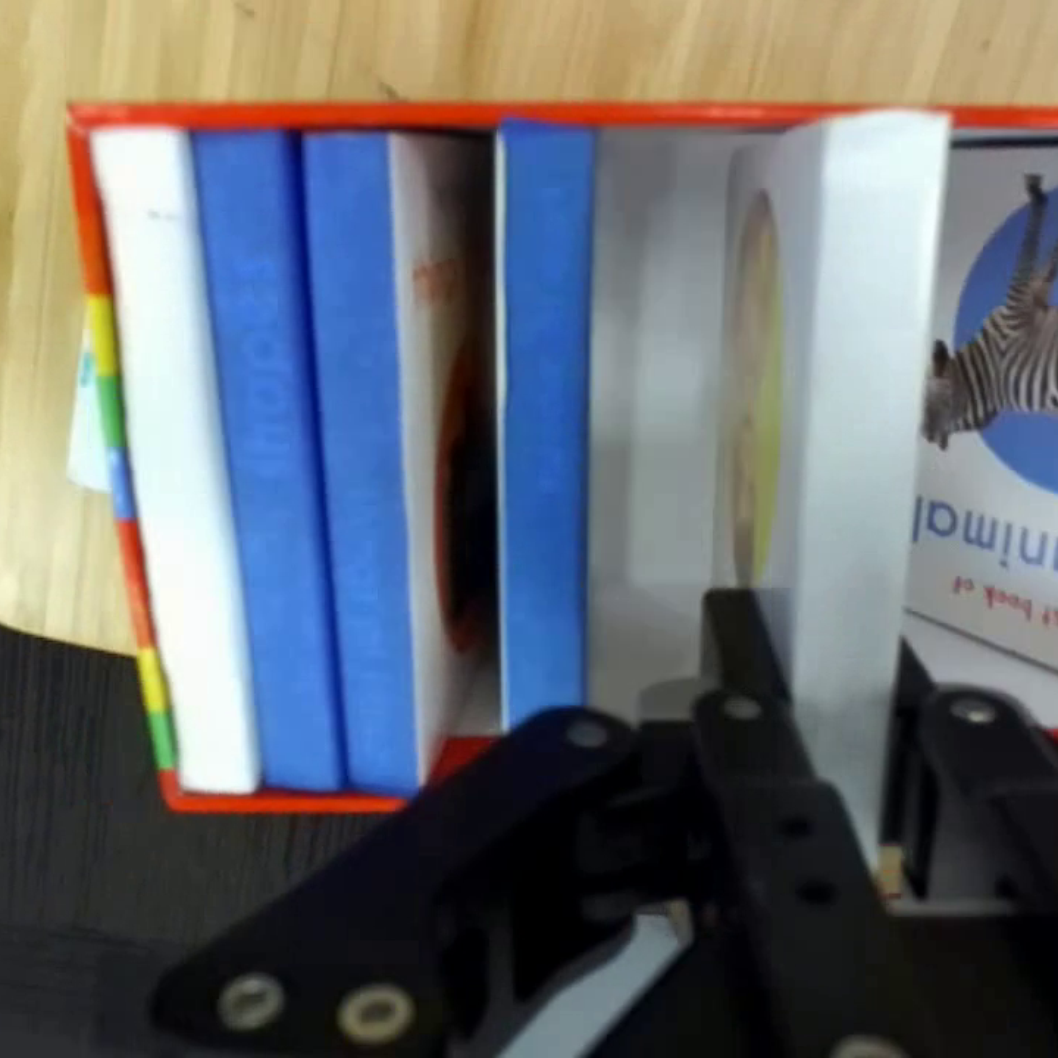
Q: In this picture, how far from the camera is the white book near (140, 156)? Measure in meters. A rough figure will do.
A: Looks like 0.14 m.
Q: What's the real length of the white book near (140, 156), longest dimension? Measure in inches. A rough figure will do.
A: I'd say 4 in.
